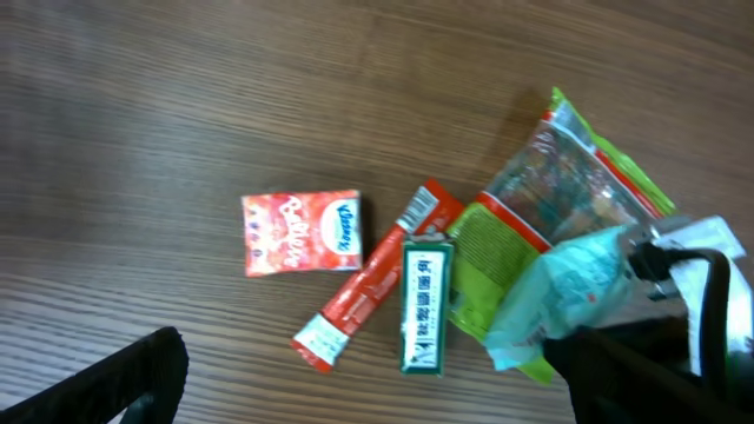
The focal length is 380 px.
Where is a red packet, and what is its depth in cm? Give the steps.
Pixel: (302, 233)
Endpoints: (245, 236), (358, 228)
Span in pixels = √((358 - 245)² + (236 - 228)²) = 113 px
Real span ≈ 6.9 cm
Distance from the camera = focal length × real span / span in pixels = 380 × 6.9 / 113 = 23.2 cm
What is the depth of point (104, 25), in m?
0.24
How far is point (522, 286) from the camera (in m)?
0.25
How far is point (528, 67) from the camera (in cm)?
28.5
